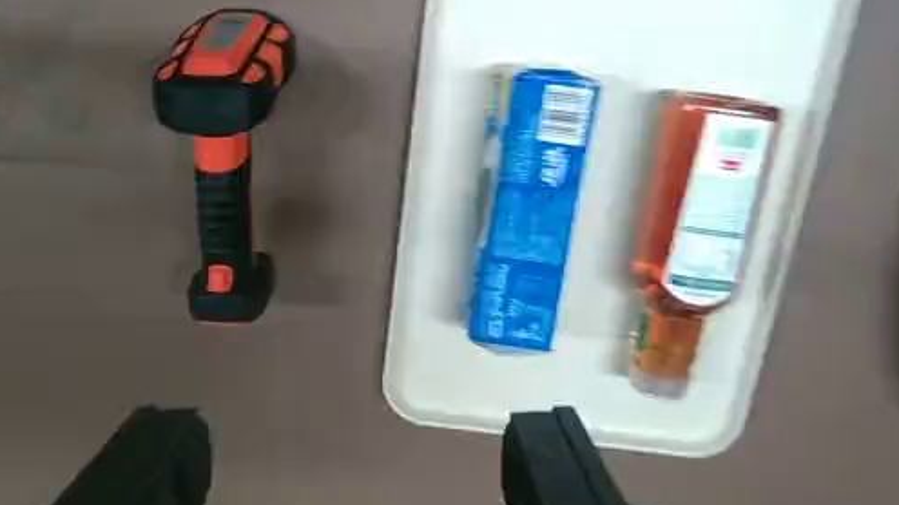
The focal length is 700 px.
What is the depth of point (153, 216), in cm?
50.5
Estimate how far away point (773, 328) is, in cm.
49.9
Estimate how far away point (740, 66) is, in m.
0.46
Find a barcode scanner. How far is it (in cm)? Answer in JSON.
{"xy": [229, 66], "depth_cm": 40.4}
